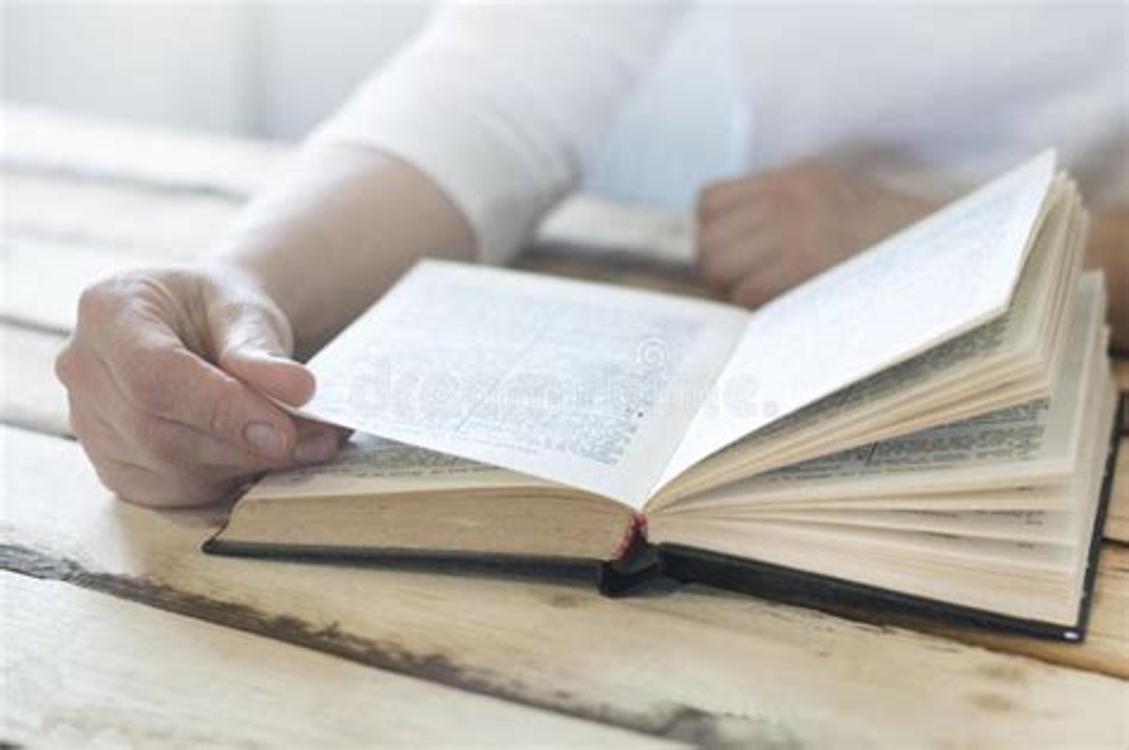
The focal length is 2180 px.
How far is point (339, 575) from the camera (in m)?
0.682
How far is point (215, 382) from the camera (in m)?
0.690
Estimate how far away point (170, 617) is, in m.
0.662
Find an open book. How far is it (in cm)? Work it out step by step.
Location: (737, 425)
Endpoints: (244, 496), (1115, 396)
Apparent size = sqrt((1115 - 244)^2 + (496 - 396)^2) = 877 px
True size ≈ 27.2 cm
Distance from the camera = focal length * true size / apparent size = 2180 * 27.2 / 877 = 67.6 cm
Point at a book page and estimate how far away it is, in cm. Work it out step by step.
Location: (529, 372)
Endpoints: (310, 363), (710, 382)
Apparent size = sqrt((710 - 310)^2 + (382 - 363)^2) = 400 px
True size ≈ 13.4 cm
Distance from the camera = focal length * true size / apparent size = 2180 * 13.4 / 400 = 73.0 cm
